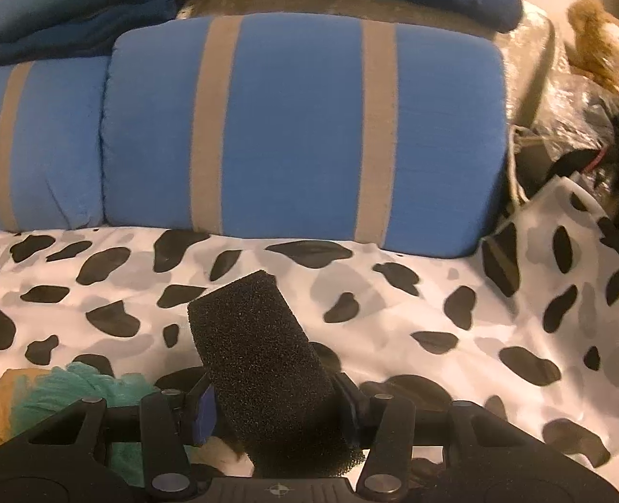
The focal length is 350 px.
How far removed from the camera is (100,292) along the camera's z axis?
0.38 metres

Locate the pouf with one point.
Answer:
[91,388]

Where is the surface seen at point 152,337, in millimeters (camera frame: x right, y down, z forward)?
(-159, 85, 335)

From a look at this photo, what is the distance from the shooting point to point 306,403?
0.365 feet

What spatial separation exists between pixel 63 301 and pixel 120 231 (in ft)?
0.51

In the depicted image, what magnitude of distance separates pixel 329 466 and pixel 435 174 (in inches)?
16.12

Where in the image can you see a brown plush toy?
(606, 41)

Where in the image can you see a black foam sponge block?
(264, 364)

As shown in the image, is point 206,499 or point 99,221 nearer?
point 206,499

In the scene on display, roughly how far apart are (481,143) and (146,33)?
0.50 meters

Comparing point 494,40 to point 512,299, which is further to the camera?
point 494,40

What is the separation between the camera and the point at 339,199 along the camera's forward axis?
45.8 centimetres

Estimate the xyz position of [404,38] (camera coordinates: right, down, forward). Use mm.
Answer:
(132, -289, 414)

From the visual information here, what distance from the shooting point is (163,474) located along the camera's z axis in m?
0.05

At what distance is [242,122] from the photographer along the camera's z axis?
1.434 ft

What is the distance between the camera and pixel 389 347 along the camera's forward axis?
1.006 feet

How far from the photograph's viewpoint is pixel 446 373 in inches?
11.11

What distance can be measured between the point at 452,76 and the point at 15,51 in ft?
2.34

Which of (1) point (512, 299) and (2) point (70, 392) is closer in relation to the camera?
(2) point (70, 392)

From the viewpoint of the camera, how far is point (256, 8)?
49.3cm
